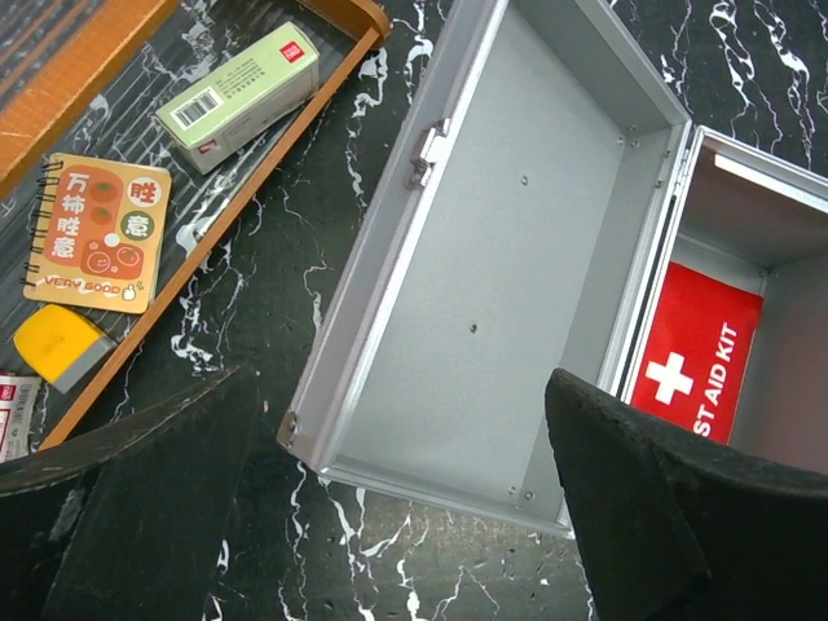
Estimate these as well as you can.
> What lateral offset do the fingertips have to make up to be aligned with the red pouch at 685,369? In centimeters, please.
About 20.2 centimetres to the right, I think.
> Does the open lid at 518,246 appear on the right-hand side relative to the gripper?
yes
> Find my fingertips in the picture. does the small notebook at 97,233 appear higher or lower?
The small notebook at 97,233 is higher in the picture.
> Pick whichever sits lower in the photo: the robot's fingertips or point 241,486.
In the photo, point 241,486 appears lower than the robot's fingertips.
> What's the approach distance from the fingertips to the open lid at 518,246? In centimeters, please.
The open lid at 518,246 is 12.1 centimetres ahead.
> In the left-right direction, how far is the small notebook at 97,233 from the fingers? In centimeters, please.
Roughly 21.3 centimetres to the left for the small notebook at 97,233.
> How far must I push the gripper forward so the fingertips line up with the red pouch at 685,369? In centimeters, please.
12.2 centimetres.
